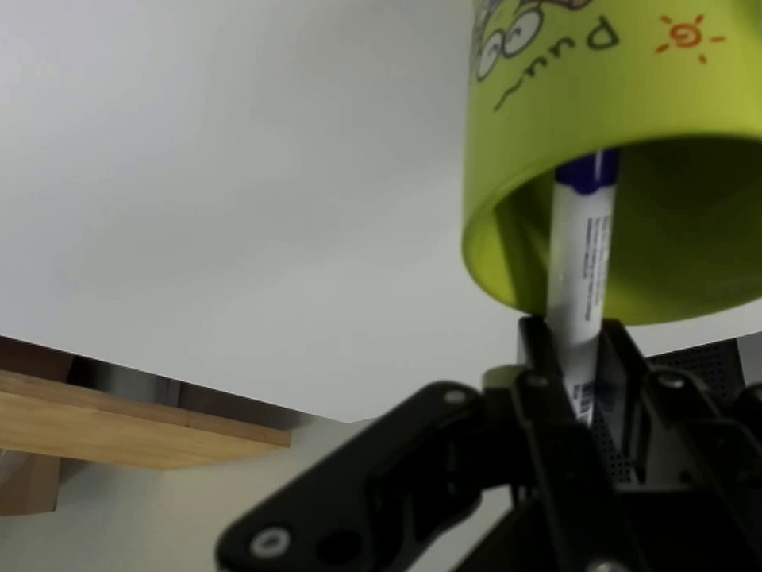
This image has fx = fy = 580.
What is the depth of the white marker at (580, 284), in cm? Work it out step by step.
Real size ≈ 1.5 cm
Opposite edges: (548, 282), (605, 287)
Size in the image = sqrt((605 - 548)^2 + (287 - 282)^2) = 57 px
Depth = focal length * real size / size in the image = 580 * 1.5 / 57 = 15.3 cm
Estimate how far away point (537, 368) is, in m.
0.137
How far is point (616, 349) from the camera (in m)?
0.149
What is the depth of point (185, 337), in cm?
45.3
